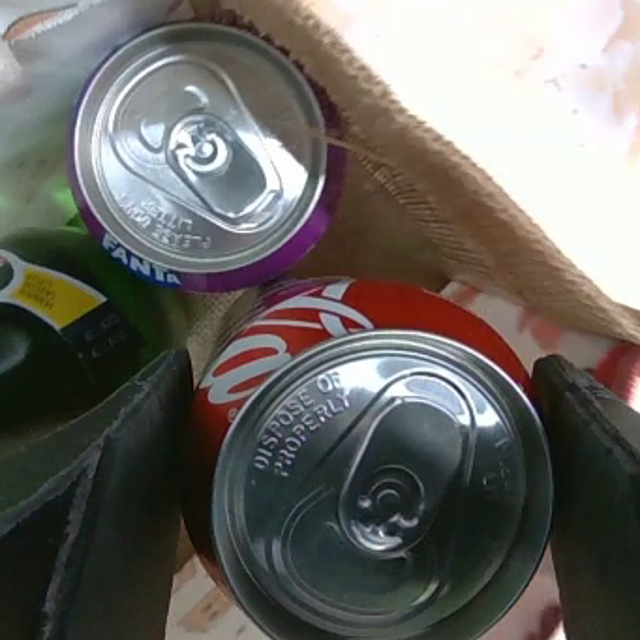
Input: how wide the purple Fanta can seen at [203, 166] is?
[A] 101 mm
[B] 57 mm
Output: B
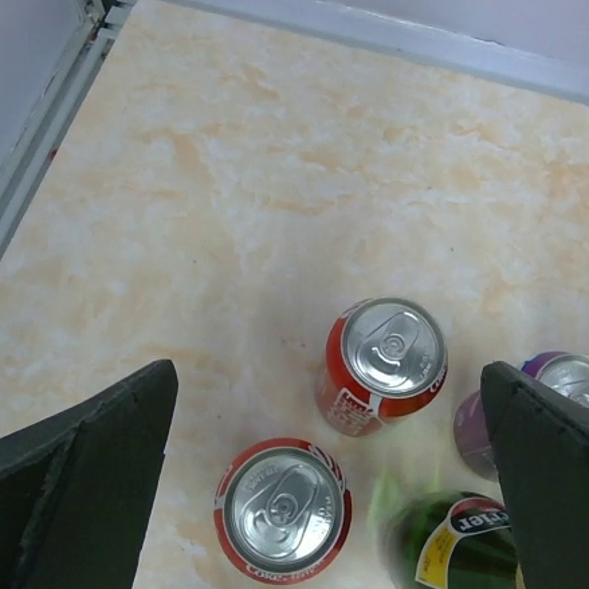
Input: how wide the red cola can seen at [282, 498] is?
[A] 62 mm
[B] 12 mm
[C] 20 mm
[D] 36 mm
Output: A
